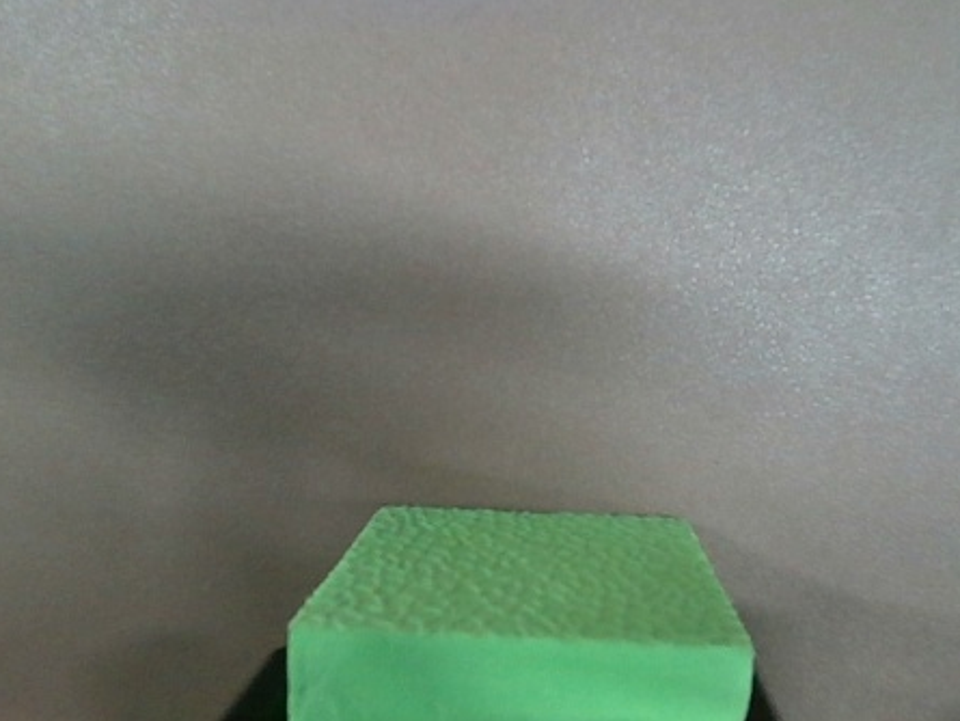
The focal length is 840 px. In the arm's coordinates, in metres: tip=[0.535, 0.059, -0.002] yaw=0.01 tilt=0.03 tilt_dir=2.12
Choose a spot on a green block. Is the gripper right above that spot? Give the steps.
Green block: at (520, 711)
Where the gripper would land: (510, 670)
Error right in the image ≈ 0.006 m
Error up in the image ≈ 0.021 m (measured in the arm's xy plane; from this camera angle, the point appears below the landing spot)
Image right, in the arm's axes = (cos(yaw), sin(yaw)) = (cos(0.01), sin(0.01)) = (1.000, 0.010)
Image up, in the arm's axes = (-sin(yaw), cos(yaw)) = (-0.010, 1.000)
Move = error right * image right + error up * image up = 0.006 * (1.000, 0.010) + 0.021 * (-0.010, 1.000) = (0.006, 0.021) m
Goal = tip + move = (0.535, 0.059) + (0.006, 0.021) = (0.541, 0.080) m
Distance to move = sqrt(0.006^2 + 0.021^2) = 0.022 m
Lined up (within 0.02 m)? 0.022 >= 0.02, so no
